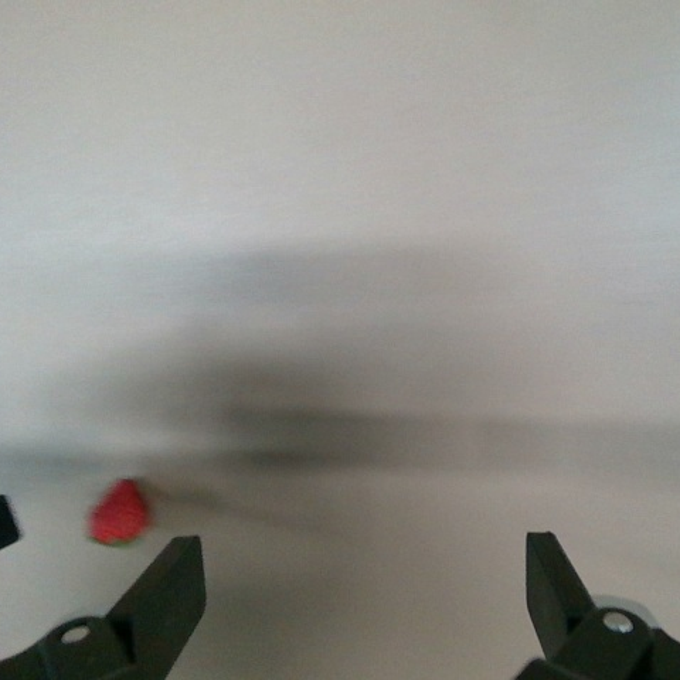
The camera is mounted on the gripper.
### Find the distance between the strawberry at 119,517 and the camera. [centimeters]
The depth is 29.3cm.

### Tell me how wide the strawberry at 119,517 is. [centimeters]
Roughly 3.4cm.

